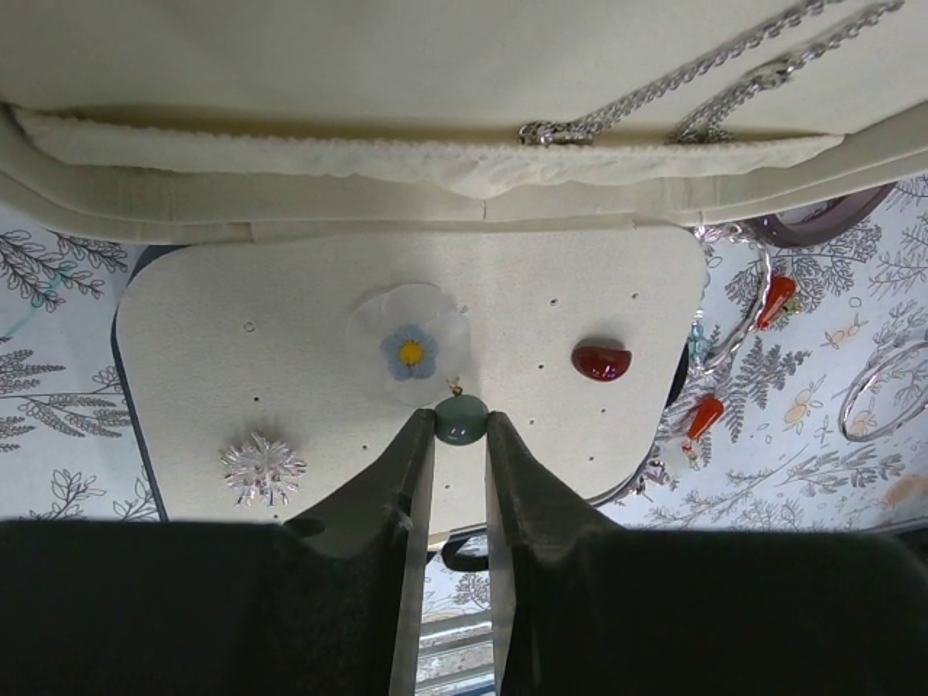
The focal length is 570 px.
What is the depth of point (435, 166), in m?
0.110
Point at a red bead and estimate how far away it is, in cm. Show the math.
Location: (602, 361)
Edges: (572, 359), (628, 368)
Apparent span = √((628 - 572)² + (368 - 359)²) = 57 px
Actual span ≈ 1.7 cm
Distance = focal length · actual span / apparent span = 570 · 1.7 / 57 = 17.0 cm
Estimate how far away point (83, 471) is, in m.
0.169
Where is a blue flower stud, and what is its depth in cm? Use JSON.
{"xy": [413, 350], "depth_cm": 14.2}
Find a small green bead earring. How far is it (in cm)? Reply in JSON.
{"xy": [461, 421], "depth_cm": 13.9}
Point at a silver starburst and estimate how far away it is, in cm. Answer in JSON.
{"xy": [263, 467], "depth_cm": 14.6}
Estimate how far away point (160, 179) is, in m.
0.109
